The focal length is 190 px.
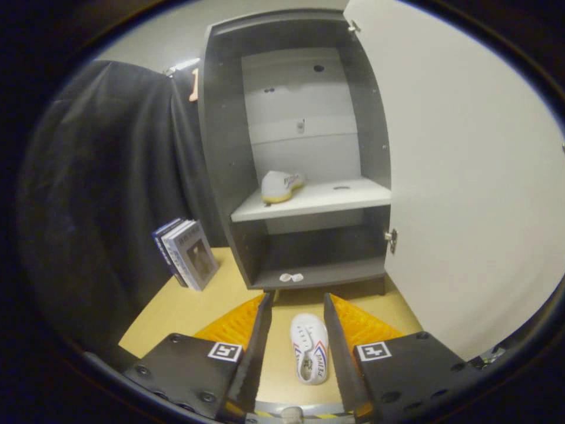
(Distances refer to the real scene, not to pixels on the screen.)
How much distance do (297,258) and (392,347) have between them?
1.539 ft

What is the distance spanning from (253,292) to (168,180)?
2.358 feet

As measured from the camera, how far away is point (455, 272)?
15.9 cm

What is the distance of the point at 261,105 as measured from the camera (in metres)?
0.54

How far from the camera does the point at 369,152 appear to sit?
477 millimetres

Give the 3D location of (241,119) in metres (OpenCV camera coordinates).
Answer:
(-0.125, -0.304, 0.487)

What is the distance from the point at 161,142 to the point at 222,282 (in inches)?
31.42

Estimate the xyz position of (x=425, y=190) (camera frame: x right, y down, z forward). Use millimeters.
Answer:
(207, -39, 224)

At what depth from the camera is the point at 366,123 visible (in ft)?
1.45

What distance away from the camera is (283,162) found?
0.60 meters

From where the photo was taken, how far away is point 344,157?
57.9 centimetres

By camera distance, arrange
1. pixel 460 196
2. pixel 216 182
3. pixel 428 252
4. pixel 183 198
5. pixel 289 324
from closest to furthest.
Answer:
pixel 460 196, pixel 428 252, pixel 216 182, pixel 289 324, pixel 183 198

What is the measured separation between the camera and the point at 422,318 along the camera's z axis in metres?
0.22

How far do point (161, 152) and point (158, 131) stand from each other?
0.436 ft

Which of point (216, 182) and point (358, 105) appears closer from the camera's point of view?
point (216, 182)

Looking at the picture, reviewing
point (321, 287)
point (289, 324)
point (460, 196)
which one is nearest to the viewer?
point (460, 196)

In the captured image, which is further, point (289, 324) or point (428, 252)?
point (289, 324)

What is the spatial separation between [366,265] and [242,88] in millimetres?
703

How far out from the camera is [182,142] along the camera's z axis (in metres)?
0.83

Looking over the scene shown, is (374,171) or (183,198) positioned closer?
(374,171)

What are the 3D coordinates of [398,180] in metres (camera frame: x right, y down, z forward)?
(0.206, -0.068, 0.299)

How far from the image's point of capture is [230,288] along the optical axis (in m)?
0.58

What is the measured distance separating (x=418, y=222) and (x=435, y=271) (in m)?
0.10
